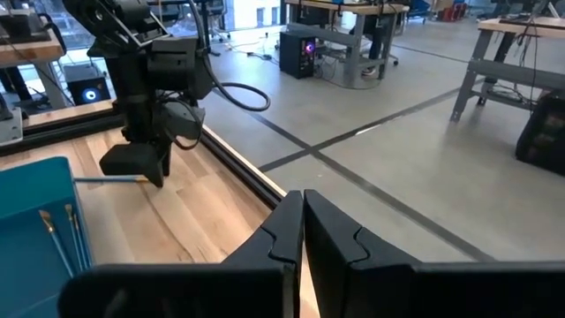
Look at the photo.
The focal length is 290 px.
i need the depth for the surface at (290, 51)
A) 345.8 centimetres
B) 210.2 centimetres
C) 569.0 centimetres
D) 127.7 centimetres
A)
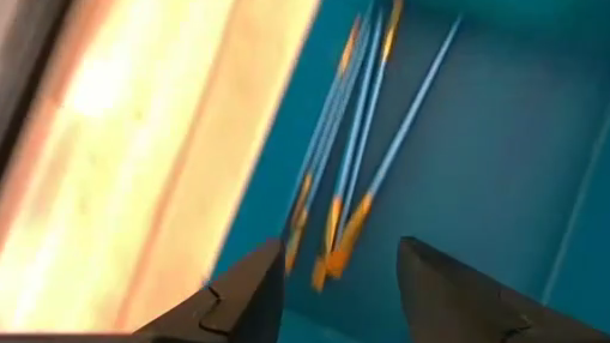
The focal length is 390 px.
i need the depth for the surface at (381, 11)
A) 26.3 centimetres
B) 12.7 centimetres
A)
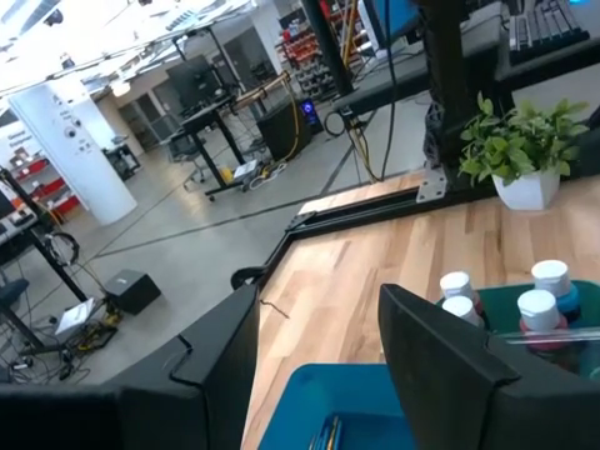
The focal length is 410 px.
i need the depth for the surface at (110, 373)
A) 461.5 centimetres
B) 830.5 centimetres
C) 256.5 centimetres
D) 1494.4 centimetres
C)
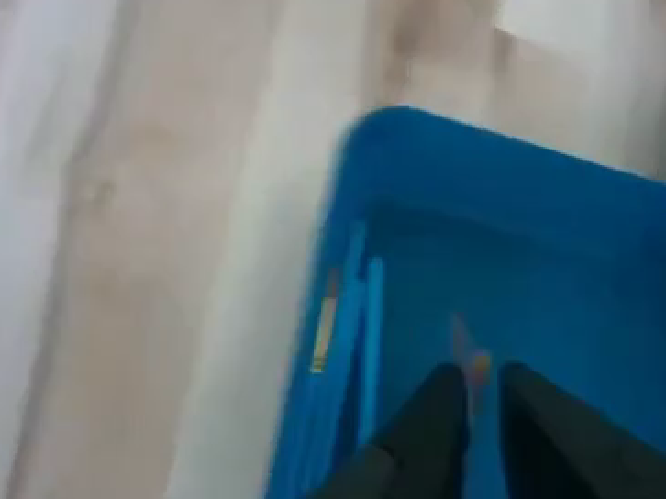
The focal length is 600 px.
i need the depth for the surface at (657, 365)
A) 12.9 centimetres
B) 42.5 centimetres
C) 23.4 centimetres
C)
